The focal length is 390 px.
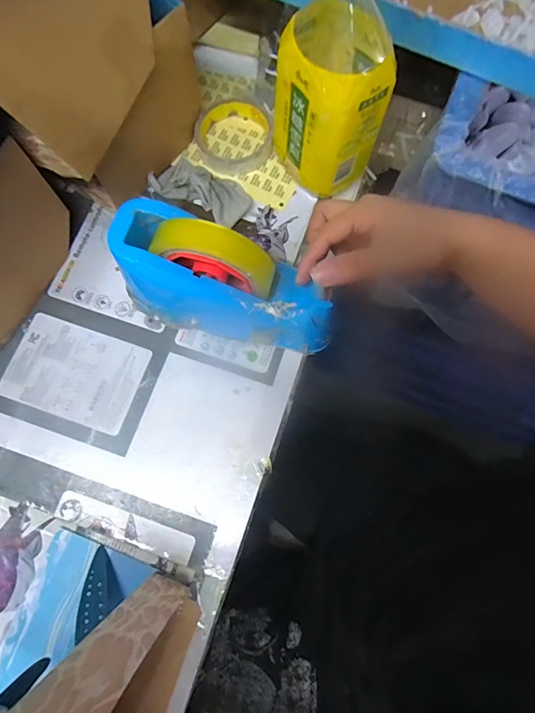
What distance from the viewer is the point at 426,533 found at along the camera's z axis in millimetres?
393

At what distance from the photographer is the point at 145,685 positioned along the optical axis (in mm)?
316

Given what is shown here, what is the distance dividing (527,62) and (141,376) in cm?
44.2

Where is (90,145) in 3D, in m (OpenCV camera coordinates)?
(-0.145, -0.173, 0.320)

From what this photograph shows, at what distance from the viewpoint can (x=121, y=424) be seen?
376 millimetres

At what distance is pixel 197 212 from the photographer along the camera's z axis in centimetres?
43.8

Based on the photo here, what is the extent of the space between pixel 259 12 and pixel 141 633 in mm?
607

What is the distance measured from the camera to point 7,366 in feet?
1.278

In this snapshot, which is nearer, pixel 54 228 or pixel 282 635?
pixel 54 228

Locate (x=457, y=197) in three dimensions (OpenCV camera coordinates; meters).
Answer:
(0.176, -0.147, 0.361)

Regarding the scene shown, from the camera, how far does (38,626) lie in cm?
33.1

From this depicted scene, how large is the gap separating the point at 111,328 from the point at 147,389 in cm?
7.5

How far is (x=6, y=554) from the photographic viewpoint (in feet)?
1.133

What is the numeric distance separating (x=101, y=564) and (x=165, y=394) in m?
0.156

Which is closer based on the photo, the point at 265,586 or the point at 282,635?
the point at 282,635

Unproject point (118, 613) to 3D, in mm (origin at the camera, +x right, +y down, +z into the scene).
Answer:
(-95, 164, 248)

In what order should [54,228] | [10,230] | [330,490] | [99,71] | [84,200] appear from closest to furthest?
[99,71] → [10,230] → [54,228] → [84,200] → [330,490]

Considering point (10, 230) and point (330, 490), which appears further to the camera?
point (330, 490)

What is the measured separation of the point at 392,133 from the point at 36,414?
0.504 meters

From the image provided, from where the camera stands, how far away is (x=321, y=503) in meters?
0.505

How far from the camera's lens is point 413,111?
0.475m

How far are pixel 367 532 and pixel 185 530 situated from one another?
0.693ft

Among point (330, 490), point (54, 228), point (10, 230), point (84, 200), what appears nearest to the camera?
point (10, 230)
